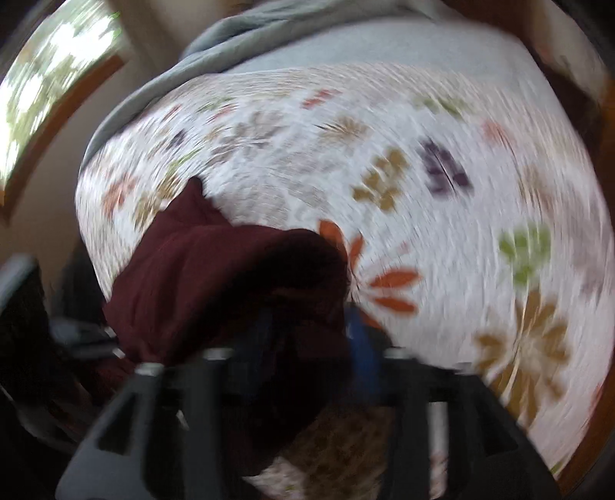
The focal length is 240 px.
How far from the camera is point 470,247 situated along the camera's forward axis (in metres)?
0.18

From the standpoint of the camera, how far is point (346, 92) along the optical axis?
31.7 cm

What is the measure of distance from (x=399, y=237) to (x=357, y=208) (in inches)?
2.14

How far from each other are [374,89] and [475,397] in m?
0.40

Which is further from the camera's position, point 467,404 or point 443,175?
point 443,175

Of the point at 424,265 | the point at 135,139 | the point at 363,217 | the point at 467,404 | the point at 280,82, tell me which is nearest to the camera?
the point at 467,404

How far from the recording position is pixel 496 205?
0.18 m

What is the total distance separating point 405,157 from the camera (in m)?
0.24

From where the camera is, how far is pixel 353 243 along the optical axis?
218 mm

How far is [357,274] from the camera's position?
0.20 metres

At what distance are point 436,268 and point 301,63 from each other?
1.996 feet

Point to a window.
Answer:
(50, 84)

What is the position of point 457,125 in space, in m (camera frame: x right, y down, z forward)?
(0.196, -0.165, 0.227)

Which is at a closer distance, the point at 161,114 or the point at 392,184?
the point at 392,184

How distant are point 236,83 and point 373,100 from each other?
0.47m

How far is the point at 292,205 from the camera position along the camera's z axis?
0.26 metres

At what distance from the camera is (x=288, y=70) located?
1.546 ft

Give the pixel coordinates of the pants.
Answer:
(215,262)

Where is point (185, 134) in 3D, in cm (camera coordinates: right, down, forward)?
(-28.9, -28.1, 45.6)
